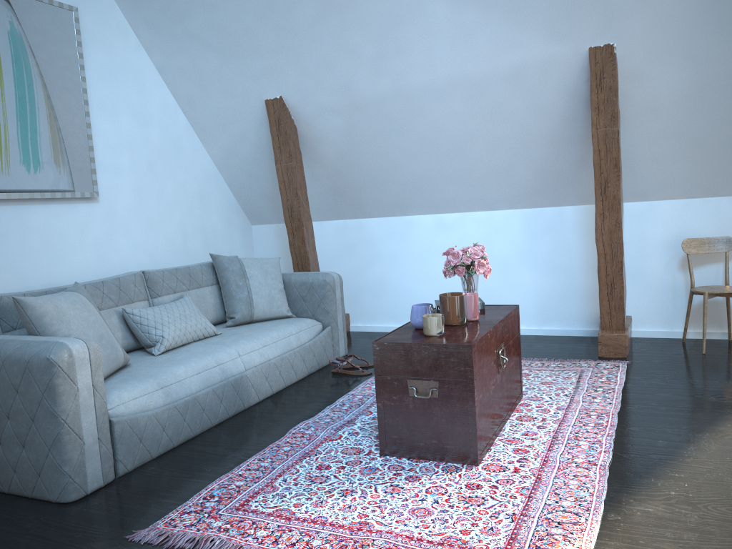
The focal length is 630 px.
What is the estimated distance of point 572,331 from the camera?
465cm

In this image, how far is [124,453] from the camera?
263 centimetres

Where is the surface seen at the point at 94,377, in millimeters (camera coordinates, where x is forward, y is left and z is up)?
(2496, 1071, -407)

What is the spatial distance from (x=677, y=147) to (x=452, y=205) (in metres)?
1.59

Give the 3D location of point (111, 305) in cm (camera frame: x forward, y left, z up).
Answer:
(338, 135, -17)

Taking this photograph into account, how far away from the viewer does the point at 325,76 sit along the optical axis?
4300mm

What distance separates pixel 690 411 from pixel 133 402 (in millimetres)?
2526

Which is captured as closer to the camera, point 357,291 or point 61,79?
point 61,79

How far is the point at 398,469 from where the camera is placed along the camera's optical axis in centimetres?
252

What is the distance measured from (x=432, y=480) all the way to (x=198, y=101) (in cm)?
351

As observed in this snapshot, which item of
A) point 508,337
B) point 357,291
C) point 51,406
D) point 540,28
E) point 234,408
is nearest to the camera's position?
point 51,406

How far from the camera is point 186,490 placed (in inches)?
96.7

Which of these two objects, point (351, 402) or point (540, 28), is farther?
point (540, 28)

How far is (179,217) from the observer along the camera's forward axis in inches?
191

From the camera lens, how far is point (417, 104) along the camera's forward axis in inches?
168

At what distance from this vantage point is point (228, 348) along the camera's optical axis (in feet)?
11.4

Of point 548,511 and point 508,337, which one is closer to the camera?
point 548,511

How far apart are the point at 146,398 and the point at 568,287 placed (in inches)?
122

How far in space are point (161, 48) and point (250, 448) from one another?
9.99 ft

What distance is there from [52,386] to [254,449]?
898 millimetres

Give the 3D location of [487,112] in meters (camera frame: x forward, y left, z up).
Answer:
(4.16, -0.80, 1.06)

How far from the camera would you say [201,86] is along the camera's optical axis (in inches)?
183

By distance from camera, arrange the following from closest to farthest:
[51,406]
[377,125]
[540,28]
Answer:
1. [51,406]
2. [540,28]
3. [377,125]
